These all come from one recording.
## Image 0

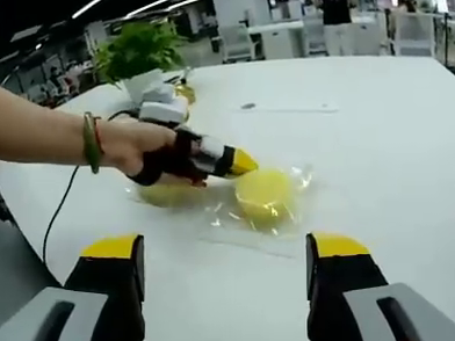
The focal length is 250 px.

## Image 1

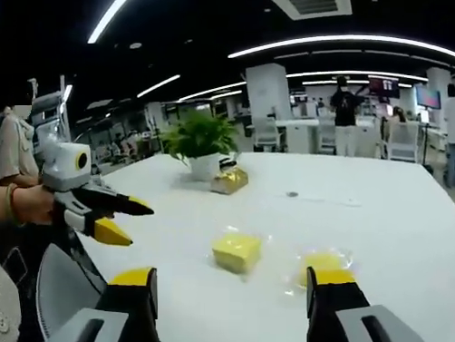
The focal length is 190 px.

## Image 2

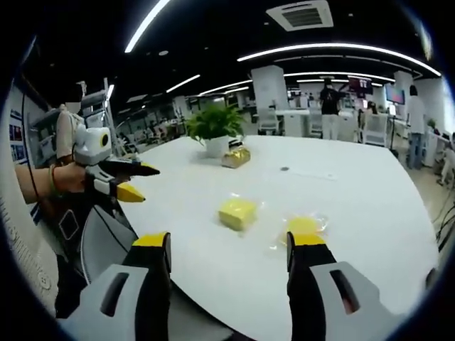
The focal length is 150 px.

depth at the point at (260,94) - 501.9 centimetres
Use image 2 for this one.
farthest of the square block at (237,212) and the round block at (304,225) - the square block
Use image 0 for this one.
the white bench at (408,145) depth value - 35.4 centimetres
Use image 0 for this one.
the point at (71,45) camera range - 432.7 centimetres
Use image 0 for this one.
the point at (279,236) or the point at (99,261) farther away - the point at (279,236)
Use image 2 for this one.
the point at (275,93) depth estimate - 481.9 centimetres
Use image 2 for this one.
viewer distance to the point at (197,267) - 28.2 centimetres
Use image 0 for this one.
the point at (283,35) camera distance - 283.5 centimetres
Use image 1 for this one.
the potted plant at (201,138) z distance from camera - 84.6 centimetres
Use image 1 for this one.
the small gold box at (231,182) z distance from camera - 74.5 centimetres
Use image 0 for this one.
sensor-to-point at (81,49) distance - 449.4 centimetres
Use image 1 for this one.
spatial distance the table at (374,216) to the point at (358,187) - 21.2 centimetres
